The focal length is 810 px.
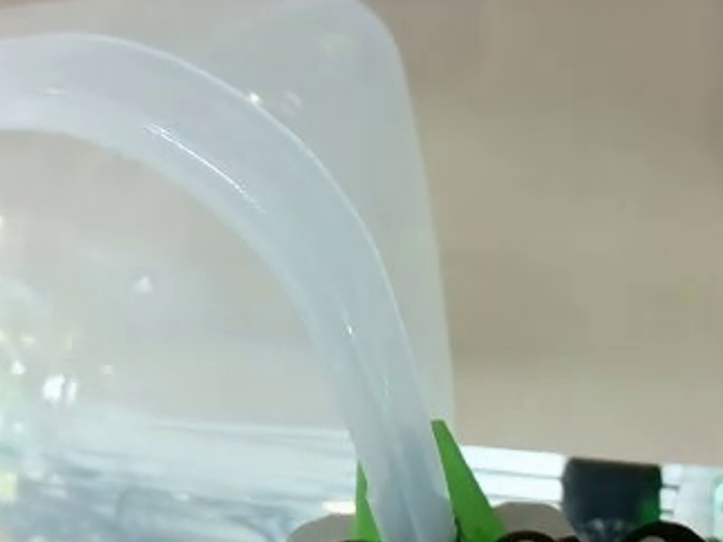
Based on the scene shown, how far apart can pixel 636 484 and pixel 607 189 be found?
32.5 cm

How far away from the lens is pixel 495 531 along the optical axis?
11.5 centimetres

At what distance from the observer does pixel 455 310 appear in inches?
14.31

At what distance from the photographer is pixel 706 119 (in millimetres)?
286

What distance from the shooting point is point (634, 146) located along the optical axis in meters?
0.300

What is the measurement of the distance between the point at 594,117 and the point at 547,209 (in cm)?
4.5

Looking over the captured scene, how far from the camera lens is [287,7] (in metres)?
0.298

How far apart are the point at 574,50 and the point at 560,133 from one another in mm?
34

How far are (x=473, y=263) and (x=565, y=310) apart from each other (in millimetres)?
46

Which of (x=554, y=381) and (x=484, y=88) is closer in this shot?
(x=484, y=88)

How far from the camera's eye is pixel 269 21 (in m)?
0.299

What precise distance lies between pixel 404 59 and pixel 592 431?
0.204 m

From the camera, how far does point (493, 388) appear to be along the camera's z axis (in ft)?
1.263

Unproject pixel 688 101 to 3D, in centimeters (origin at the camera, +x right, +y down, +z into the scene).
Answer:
(12.2, -6.4, 28.4)

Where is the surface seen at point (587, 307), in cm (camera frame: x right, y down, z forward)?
(9.8, 1.6, 34.6)

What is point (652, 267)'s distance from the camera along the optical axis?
0.327 metres

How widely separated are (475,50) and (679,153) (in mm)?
88

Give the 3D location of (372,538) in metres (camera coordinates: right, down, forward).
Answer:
(0.002, 0.041, 0.120)

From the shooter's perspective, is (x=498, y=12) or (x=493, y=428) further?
(x=493, y=428)

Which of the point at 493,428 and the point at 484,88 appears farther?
the point at 493,428

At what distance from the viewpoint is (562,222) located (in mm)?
327
